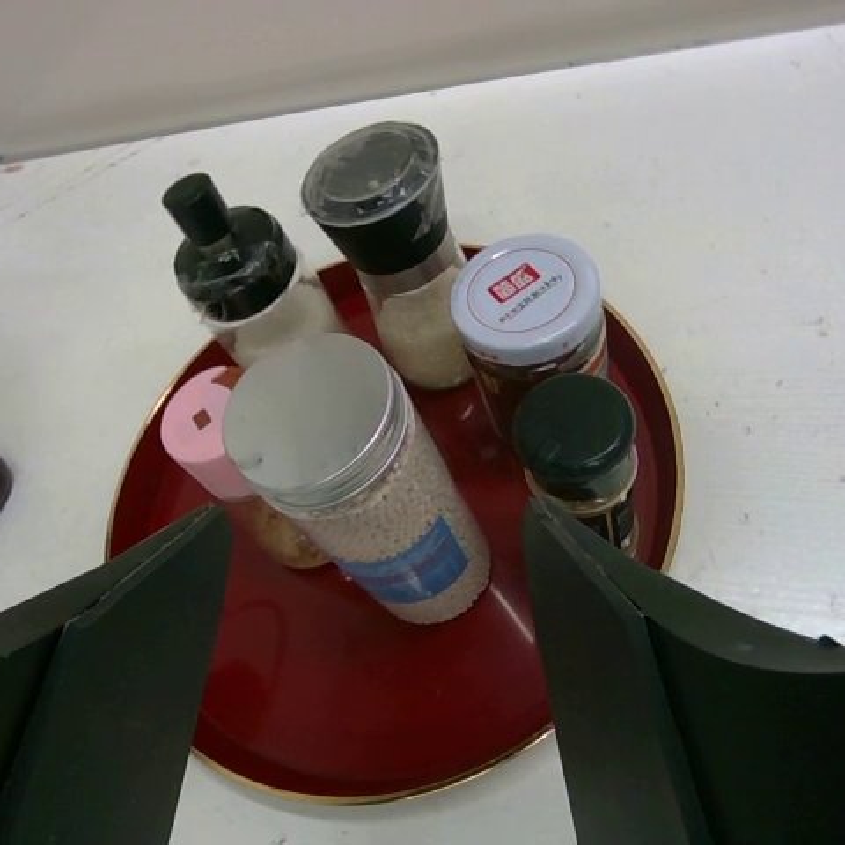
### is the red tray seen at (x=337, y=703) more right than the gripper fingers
nope

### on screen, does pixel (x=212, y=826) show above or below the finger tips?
below

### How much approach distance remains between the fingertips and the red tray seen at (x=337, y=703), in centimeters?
~2.7 cm

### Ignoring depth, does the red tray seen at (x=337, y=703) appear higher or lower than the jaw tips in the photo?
lower

